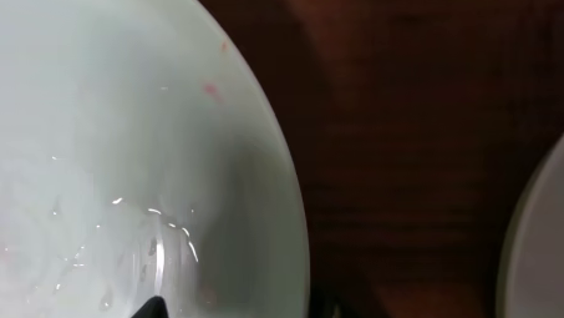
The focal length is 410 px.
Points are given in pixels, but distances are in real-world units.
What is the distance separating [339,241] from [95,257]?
76 millimetres

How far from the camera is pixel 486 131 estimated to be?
0.462 feet

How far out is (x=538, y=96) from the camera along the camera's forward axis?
0.14 m

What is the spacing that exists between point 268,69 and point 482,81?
71mm

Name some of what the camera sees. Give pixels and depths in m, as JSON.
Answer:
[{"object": "plate", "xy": [64, 192], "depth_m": 0.107}]

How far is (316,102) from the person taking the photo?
141mm

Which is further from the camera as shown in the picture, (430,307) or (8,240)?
(430,307)

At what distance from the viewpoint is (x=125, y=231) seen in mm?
106

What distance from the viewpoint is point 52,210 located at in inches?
4.21

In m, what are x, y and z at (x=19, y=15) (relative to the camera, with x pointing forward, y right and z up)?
(0.105, -0.073, 0.040)

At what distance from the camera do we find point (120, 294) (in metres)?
0.10

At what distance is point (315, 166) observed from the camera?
137 millimetres

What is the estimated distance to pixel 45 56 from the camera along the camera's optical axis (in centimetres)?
10.7

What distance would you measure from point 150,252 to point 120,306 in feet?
0.06

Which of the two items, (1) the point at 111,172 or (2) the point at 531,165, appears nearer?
(1) the point at 111,172

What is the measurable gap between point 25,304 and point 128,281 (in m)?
0.03

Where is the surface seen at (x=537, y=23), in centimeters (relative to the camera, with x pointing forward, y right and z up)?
(14.7, 8.4, 4.5)
